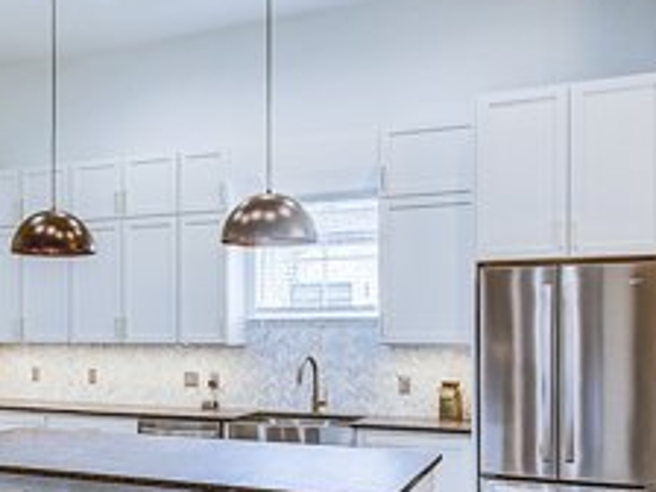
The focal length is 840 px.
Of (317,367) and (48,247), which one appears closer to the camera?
(48,247)

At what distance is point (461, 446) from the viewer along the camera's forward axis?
4.76m

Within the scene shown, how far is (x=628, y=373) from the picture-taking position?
4.41 metres

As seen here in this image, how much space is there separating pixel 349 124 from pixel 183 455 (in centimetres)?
307

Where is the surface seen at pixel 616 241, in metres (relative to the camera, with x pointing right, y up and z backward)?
(1.44, 0.00, -4.61)

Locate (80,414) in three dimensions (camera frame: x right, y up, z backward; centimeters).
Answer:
(-172, -117, -556)

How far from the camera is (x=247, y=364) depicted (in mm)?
5883

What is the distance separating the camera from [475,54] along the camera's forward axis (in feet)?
18.6

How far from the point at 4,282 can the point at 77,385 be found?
0.99 meters

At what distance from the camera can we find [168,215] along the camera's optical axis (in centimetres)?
582

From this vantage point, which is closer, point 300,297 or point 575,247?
point 575,247

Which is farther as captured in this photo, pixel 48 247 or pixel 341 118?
pixel 341 118

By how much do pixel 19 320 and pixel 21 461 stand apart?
3282 millimetres

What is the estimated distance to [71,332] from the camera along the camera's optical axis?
19.8ft

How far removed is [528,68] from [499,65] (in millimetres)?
176

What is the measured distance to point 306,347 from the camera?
5759mm

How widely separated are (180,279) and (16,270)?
4.81 feet

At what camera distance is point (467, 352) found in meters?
5.43

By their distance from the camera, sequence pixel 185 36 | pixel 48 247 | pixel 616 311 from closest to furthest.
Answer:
pixel 48 247 → pixel 616 311 → pixel 185 36

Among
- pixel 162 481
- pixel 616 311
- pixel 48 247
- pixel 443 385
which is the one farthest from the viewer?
pixel 443 385

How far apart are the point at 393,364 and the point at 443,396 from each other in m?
0.45

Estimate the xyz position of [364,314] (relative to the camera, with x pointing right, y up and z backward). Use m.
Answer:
(0.22, -0.47, -5.66)

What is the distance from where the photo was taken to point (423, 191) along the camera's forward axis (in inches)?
204
